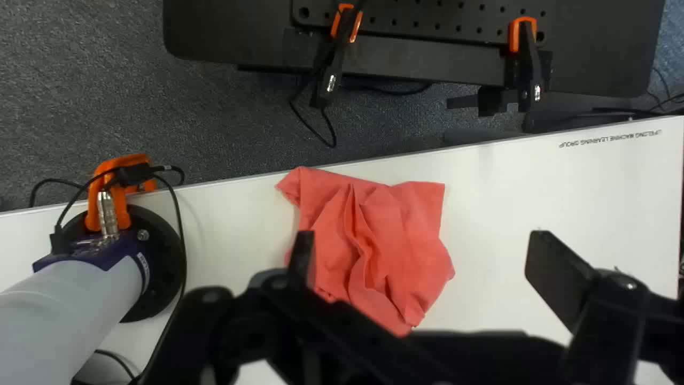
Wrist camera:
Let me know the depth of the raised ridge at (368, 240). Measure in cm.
around 46.4 centimeters
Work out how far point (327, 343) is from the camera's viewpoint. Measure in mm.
around 86 millimeters
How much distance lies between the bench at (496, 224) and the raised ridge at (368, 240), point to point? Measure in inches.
around 8.8 inches
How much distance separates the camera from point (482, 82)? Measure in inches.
around 19.3 inches
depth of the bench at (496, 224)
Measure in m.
around 0.575 meters
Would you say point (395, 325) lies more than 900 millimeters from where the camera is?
no
